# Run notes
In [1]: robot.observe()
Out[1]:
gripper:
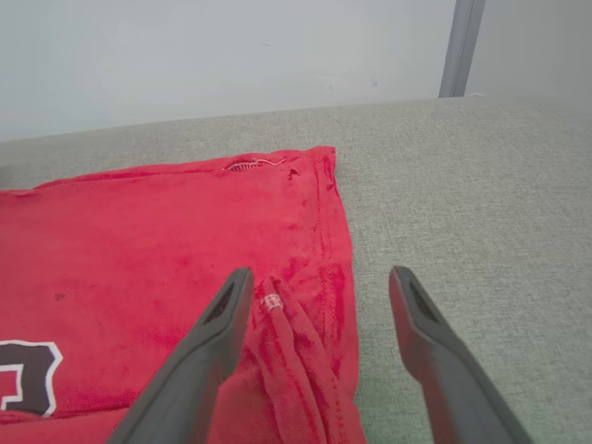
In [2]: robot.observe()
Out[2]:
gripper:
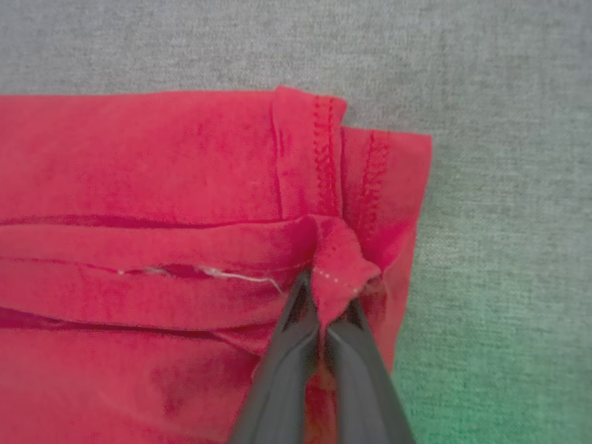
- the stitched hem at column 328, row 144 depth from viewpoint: 97 mm
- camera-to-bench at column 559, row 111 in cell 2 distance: 97 mm
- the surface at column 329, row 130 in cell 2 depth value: 96 mm
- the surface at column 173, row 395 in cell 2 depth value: 101 mm
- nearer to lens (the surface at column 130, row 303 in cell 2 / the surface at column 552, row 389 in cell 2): The surface at column 552, row 389 in cell 2
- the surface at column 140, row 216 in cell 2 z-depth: 110 mm
